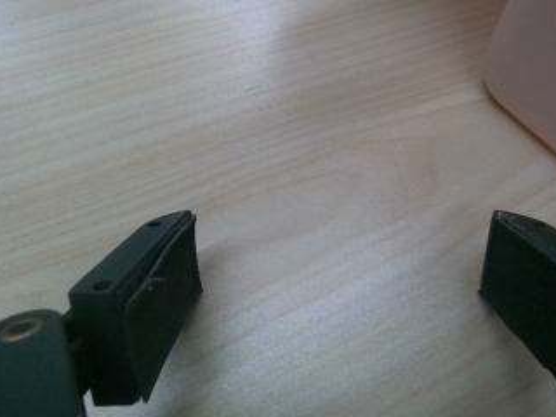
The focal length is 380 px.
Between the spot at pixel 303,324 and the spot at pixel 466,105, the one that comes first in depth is the spot at pixel 303,324.
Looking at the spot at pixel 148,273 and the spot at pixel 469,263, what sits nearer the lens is the spot at pixel 148,273.
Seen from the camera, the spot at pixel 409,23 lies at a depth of 156 mm.
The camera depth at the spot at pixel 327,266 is 106 mm.
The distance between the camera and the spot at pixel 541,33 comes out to 105 mm.
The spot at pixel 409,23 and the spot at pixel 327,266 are 115 mm apart.
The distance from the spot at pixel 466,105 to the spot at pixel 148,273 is 122 mm.
